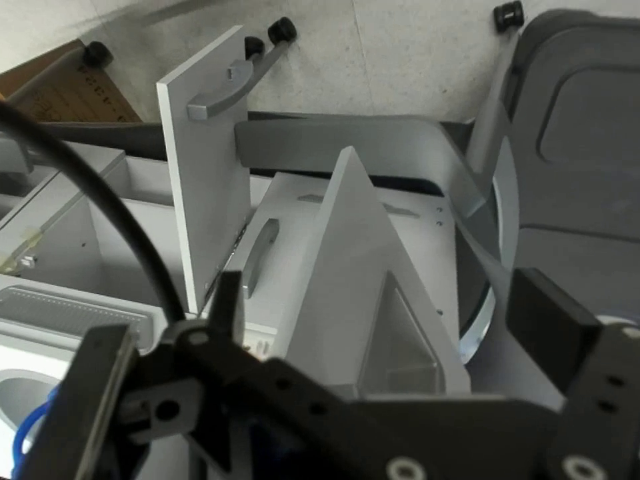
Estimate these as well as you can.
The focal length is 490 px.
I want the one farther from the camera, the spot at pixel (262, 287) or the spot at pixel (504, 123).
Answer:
The spot at pixel (504, 123)
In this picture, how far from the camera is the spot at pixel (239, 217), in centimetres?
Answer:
Approximately 57.2cm
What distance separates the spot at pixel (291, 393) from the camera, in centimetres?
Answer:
Approximately 8.9cm
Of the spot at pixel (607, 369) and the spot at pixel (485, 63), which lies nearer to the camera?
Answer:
The spot at pixel (607, 369)
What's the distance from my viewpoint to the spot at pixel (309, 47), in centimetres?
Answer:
Approximately 110.9cm
